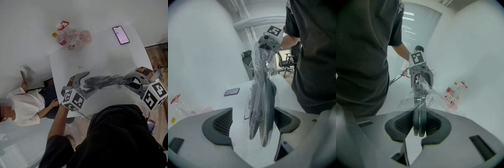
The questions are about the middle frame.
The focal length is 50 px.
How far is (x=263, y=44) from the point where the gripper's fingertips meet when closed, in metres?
0.230

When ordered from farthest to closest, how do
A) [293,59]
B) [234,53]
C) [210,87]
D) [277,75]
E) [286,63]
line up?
[286,63]
[293,59]
[234,53]
[277,75]
[210,87]

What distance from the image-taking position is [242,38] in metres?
1.477

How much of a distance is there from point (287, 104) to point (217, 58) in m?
0.715

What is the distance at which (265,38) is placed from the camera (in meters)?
0.159

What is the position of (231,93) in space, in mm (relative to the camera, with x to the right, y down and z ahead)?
(-199, 88, 460)

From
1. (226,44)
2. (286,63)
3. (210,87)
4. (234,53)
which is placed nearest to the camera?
(210,87)

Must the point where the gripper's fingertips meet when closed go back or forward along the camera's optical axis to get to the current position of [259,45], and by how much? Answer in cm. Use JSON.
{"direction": "forward", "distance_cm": 6.0}

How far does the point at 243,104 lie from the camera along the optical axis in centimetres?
32.7

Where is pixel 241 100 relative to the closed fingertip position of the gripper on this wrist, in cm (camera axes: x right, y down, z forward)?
(-9.4, 7.3, 25.0)

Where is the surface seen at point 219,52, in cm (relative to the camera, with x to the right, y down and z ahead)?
(-38.8, -36.7, 46.9)

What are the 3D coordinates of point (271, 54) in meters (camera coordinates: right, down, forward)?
(0.074, -0.115, 0.165)

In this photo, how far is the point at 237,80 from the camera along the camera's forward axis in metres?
0.808

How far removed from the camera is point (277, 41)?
0.517 feet

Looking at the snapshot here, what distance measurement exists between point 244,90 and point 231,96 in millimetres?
136

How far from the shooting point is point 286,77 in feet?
4.833

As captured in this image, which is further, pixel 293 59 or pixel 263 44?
pixel 293 59

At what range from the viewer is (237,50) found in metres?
1.054

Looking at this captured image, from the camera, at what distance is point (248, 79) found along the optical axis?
148.8 cm

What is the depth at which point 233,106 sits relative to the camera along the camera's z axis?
333mm

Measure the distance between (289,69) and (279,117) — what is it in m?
2.160

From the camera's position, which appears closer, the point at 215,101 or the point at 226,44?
the point at 215,101

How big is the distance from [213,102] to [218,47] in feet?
1.939

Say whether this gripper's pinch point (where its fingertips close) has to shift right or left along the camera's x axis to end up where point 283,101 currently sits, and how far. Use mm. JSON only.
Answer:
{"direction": "right", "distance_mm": 166}

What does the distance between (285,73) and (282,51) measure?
1.019m

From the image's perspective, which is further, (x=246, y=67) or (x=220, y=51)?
(x=246, y=67)

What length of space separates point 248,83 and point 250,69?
914 millimetres
